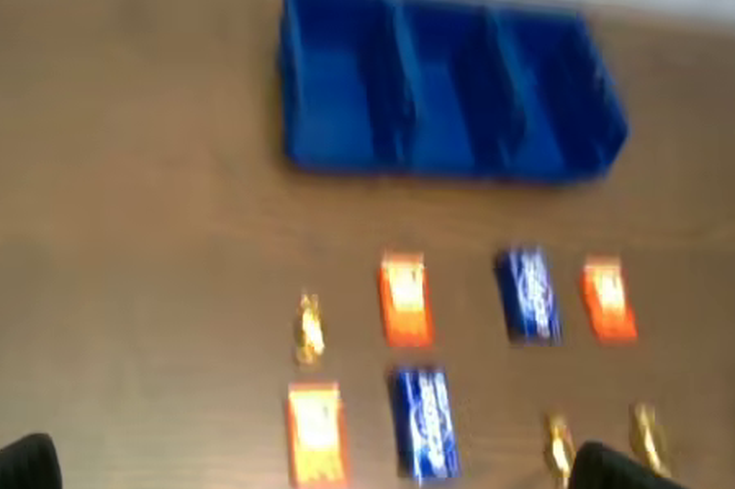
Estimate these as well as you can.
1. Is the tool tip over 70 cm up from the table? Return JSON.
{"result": false}
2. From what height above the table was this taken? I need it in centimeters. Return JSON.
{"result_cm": 38.3}
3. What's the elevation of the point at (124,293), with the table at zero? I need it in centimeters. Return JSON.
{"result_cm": 0.0}
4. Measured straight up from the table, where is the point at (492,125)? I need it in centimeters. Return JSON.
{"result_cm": 4.6}
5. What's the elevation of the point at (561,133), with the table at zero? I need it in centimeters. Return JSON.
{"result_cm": 2.7}
